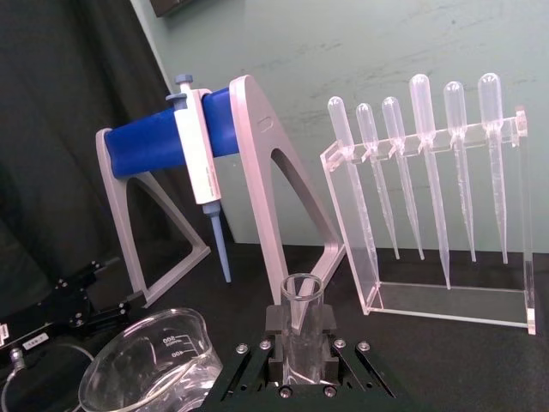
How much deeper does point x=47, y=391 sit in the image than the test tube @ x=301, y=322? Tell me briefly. Around 0.298 metres, I think.
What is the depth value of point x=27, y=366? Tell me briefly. 0.336 metres.
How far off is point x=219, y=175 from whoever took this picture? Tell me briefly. I'd estimate 1.046 metres.
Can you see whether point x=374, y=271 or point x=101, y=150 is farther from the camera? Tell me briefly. point x=101, y=150
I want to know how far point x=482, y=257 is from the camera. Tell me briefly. About 0.396 metres from the camera.
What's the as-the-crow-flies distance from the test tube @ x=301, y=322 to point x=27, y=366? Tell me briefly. Best guess: 0.347 metres.
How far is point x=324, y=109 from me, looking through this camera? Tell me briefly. That's 0.763 metres.
